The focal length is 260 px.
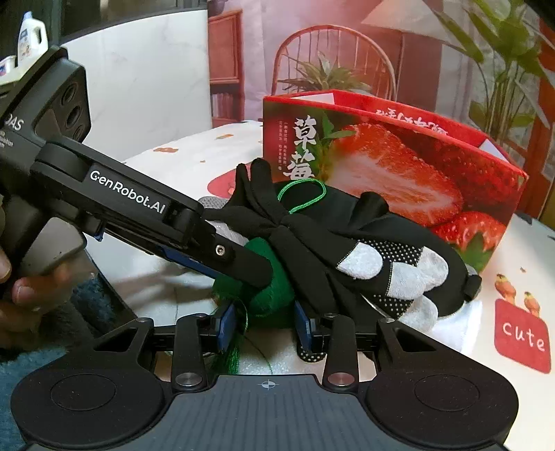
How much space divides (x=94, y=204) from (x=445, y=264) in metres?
0.208

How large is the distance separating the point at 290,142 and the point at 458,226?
8.28 inches

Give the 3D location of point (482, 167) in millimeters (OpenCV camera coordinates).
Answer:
(199, -69, 168)

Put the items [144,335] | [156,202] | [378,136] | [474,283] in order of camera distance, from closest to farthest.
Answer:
[144,335] < [156,202] < [474,283] < [378,136]

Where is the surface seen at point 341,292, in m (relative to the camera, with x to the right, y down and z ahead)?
(0.047, 0.031, 0.155)

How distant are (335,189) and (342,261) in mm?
109

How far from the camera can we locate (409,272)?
15.3cm

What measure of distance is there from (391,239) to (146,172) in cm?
41.2

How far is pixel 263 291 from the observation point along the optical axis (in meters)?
0.159

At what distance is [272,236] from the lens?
0.186 m

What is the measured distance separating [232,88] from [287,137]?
758 millimetres

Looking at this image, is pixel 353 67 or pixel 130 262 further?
pixel 353 67

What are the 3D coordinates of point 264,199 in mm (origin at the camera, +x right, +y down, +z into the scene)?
(-2, -34, 204)

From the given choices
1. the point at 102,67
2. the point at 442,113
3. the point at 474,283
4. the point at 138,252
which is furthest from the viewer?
the point at 102,67

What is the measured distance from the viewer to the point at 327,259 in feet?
0.538

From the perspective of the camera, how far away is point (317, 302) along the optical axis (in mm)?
154

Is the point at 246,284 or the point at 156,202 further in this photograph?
the point at 246,284

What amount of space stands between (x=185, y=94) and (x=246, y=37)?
47.3 cm

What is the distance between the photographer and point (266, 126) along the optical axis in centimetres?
29.4

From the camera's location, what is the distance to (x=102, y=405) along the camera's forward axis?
0.134 ft

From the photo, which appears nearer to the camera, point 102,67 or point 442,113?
point 442,113

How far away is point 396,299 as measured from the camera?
14.7 centimetres

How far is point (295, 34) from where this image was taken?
1.990 feet
